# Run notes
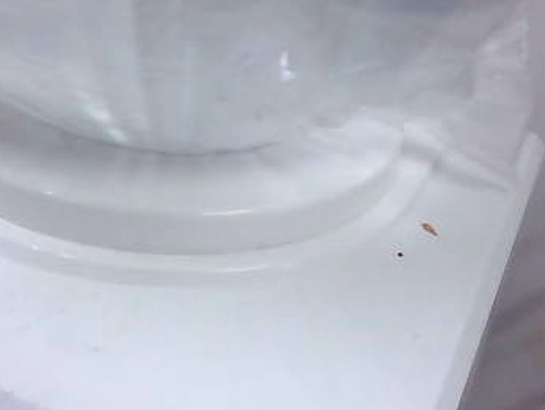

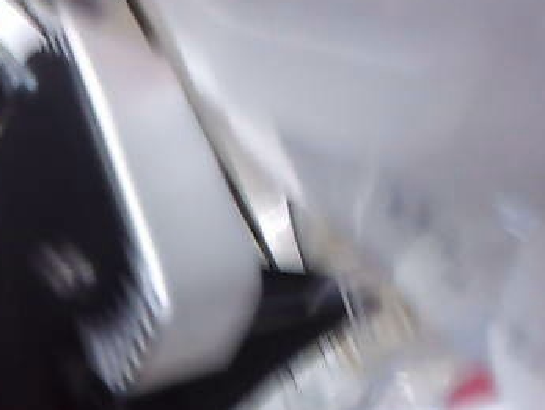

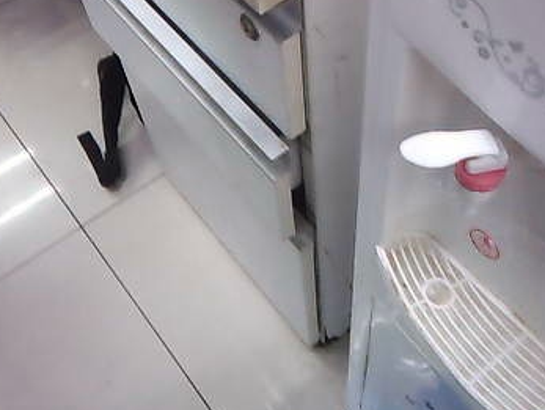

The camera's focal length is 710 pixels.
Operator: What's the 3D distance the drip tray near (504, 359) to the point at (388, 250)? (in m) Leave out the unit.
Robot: 0.112
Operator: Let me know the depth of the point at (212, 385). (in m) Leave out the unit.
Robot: 1.152
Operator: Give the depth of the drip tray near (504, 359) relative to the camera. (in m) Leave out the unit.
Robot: 0.505
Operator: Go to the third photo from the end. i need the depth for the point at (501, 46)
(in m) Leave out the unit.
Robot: 0.249
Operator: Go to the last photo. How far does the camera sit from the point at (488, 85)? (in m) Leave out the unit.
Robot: 0.323
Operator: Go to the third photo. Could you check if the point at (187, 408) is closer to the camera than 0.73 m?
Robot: no
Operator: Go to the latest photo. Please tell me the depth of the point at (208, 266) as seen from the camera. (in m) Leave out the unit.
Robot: 1.259
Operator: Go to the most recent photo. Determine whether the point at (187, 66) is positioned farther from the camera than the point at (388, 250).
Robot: yes
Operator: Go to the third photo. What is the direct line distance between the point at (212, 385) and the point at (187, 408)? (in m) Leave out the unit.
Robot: 0.052
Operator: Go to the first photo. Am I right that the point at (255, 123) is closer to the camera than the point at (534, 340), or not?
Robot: yes
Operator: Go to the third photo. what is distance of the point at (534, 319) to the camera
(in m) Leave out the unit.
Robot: 0.496
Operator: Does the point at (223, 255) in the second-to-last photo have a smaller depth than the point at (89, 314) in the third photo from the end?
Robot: yes
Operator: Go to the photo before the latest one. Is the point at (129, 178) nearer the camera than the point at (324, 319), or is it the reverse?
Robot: point at (129, 178)
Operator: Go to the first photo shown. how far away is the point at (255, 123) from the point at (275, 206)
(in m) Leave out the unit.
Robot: 0.036
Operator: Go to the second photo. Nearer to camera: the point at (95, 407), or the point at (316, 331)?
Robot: point at (95, 407)
